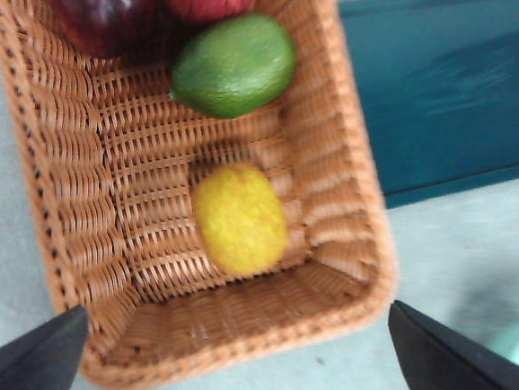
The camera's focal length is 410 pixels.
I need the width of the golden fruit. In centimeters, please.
5.6 centimetres
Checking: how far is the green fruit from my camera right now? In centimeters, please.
24.1 centimetres
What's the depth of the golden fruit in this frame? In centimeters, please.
23.9 centimetres
